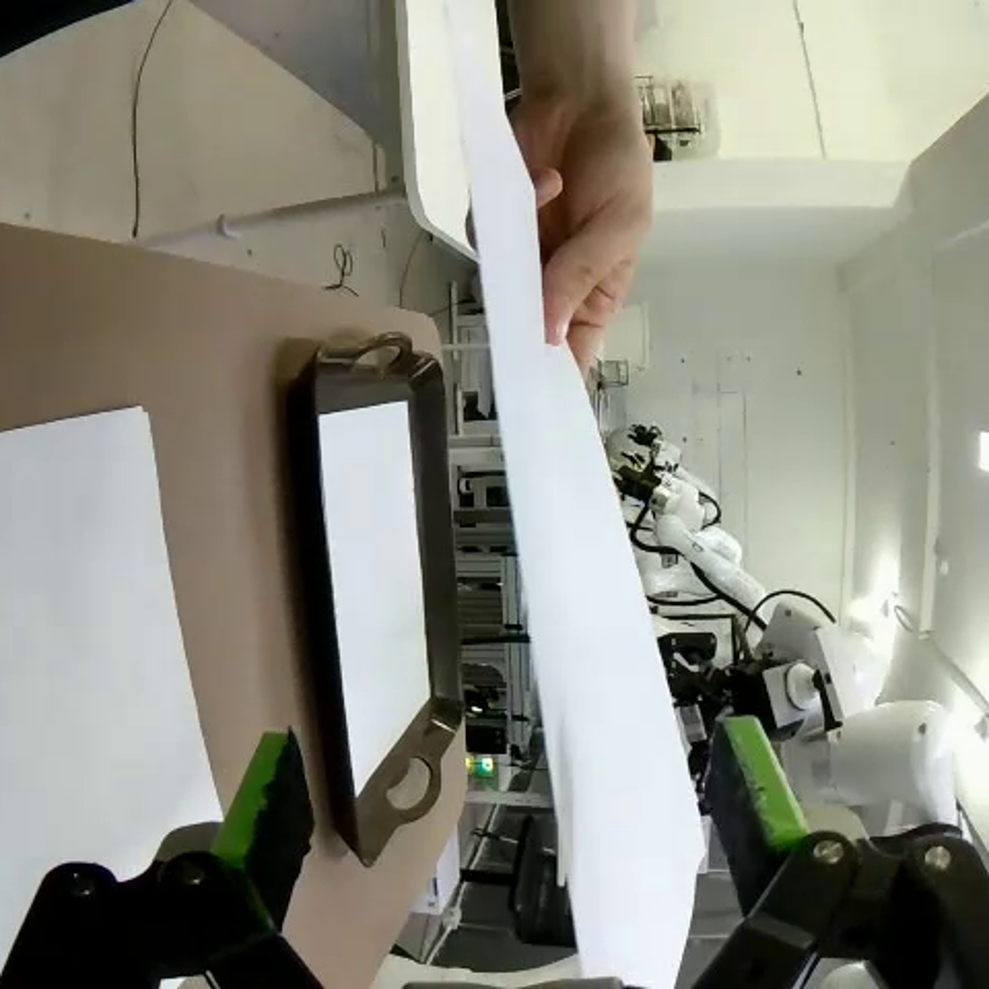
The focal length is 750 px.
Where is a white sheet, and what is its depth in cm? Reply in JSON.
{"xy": [361, 441], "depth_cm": 57.8}
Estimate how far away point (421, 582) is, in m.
0.708
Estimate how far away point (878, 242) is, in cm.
378.9
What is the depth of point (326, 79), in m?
2.324
